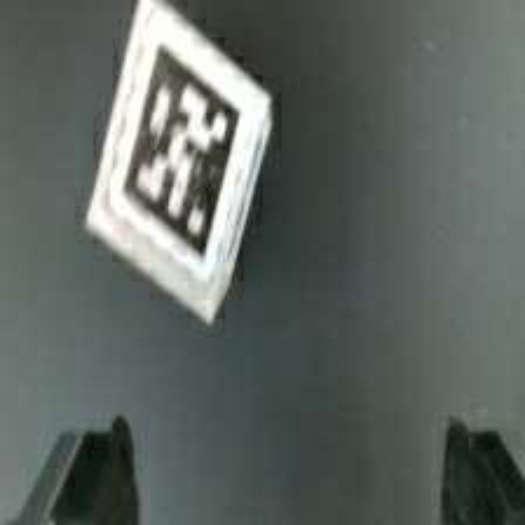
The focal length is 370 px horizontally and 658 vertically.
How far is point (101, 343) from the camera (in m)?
0.114
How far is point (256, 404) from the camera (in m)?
0.113
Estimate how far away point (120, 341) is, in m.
0.114
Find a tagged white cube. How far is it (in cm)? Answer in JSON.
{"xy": [188, 132], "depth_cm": 8.0}
